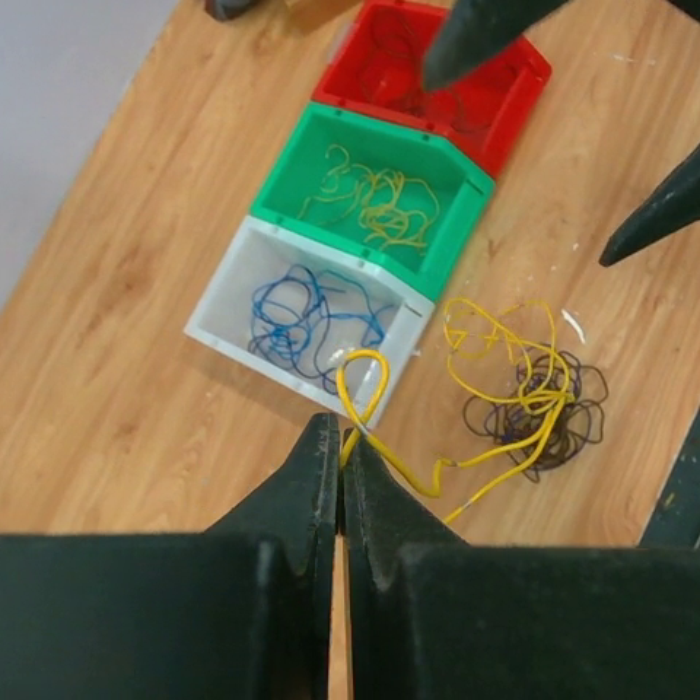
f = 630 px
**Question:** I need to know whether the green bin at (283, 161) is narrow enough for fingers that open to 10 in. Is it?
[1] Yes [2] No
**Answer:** [1]

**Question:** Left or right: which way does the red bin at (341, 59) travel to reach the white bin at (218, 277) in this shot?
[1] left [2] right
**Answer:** [1]

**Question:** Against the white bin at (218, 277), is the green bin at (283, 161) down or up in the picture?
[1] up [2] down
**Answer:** [1]

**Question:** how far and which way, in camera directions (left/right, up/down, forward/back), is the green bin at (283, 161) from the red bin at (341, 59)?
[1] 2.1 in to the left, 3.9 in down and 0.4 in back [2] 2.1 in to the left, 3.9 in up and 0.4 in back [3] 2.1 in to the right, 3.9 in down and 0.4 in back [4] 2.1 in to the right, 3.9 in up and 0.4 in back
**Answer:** [1]

